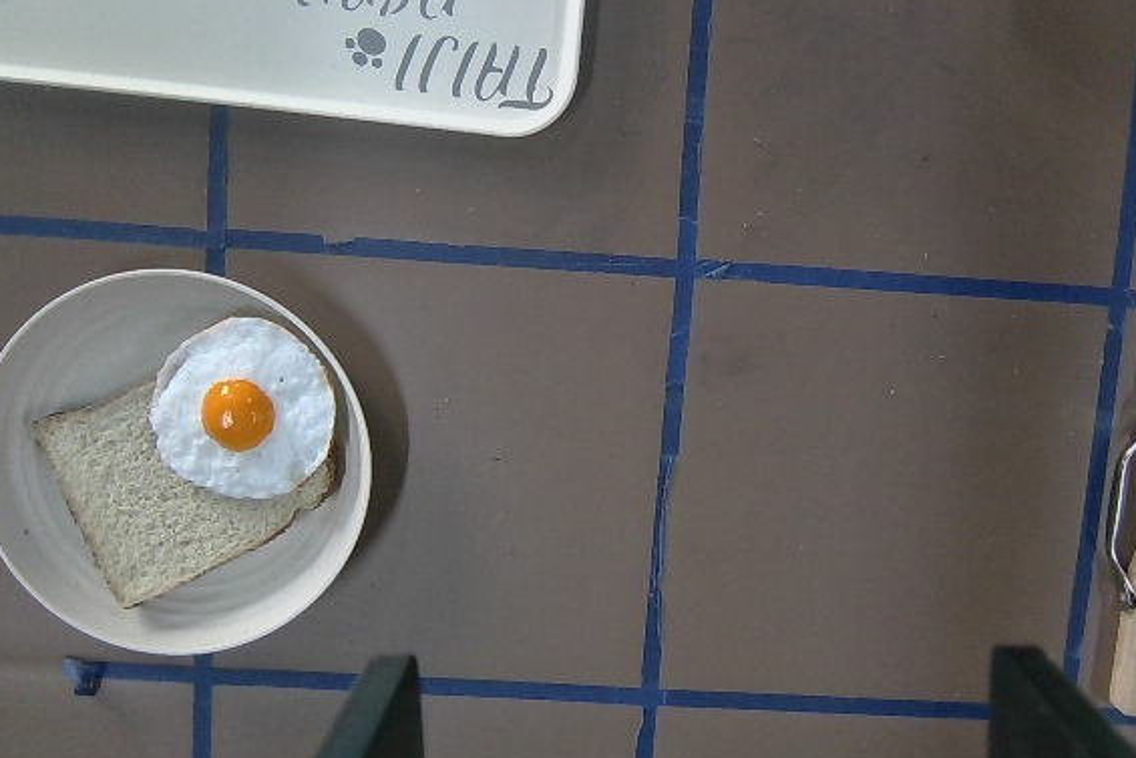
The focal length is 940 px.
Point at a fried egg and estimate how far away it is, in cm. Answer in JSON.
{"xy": [244, 399], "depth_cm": 45.2}
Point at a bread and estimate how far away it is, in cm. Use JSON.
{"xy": [153, 529], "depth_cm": 46.8}
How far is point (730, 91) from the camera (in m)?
0.479
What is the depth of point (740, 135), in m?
0.482
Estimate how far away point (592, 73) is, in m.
0.476
